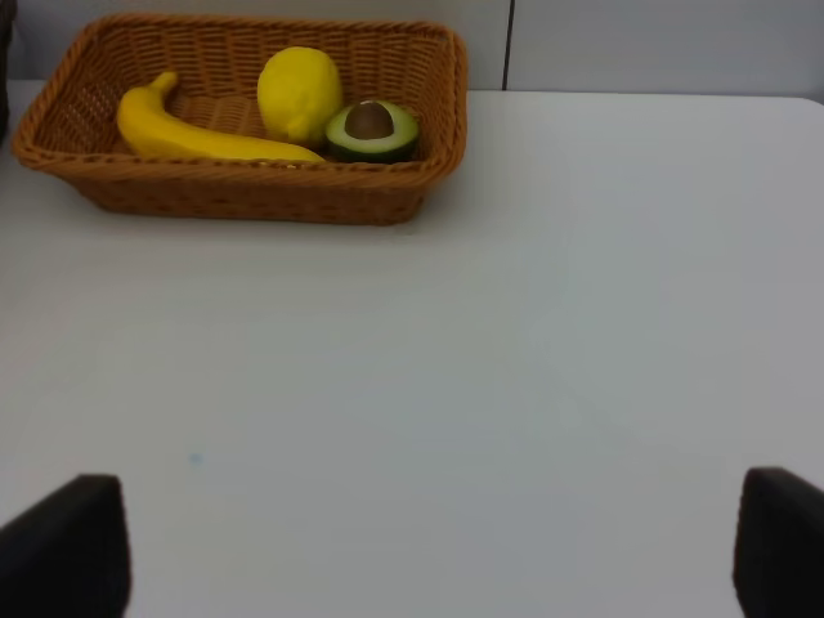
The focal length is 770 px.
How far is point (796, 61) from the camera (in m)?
0.647
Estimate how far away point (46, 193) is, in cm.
57.4
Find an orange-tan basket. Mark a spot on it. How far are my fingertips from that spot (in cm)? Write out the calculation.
Where the fingertips would meet: pixel (439, 513), depth ≈ 12.0 cm
Orange-tan basket: pixel (246, 192), depth ≈ 51.3 cm
Ahead = object depth - fingertip depth = 51.3 - 12.0 = 39.3 cm
Right of the fingertips ≈ -11.2 cm
Down from the fingertips ≈ -11.1 cm
Distance = √(ahead² + right² + down²) = √(39.3² + (-11.2)² + (-11.1)²) = 42.3 cm
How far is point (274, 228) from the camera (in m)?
0.549
